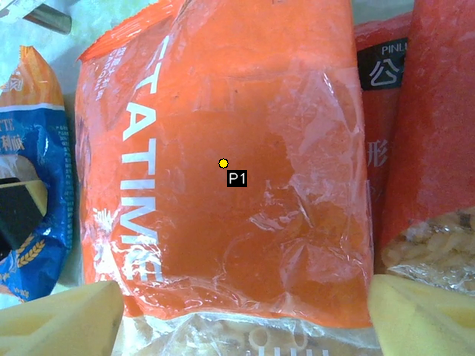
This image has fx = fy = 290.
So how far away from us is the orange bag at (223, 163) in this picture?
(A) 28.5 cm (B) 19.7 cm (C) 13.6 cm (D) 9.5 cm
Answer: (D)
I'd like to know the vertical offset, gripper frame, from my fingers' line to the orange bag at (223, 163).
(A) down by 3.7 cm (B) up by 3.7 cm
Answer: (B)
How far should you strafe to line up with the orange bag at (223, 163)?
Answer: Left by 0.7 cm.
